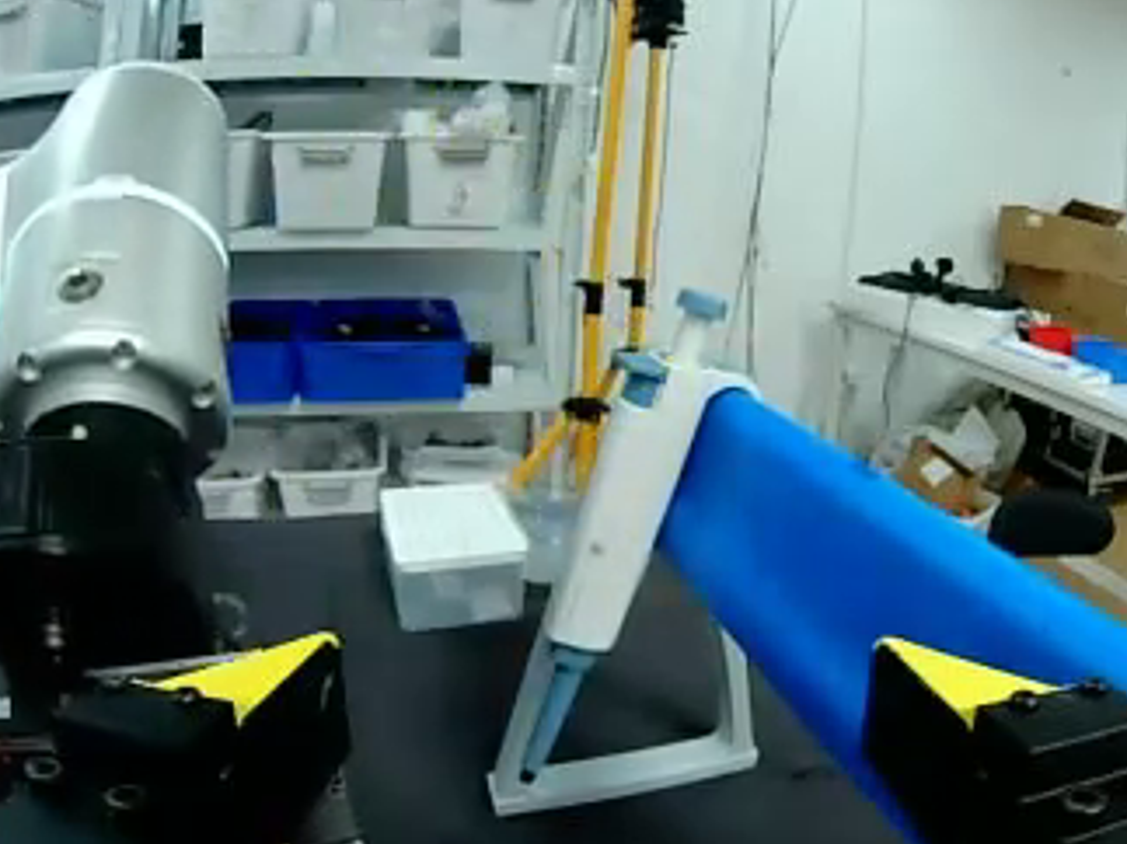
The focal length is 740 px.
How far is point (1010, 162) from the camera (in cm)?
292.6
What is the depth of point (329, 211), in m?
1.583
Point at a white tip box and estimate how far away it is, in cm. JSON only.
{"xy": [451, 535], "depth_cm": 56.1}
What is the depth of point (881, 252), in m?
2.810
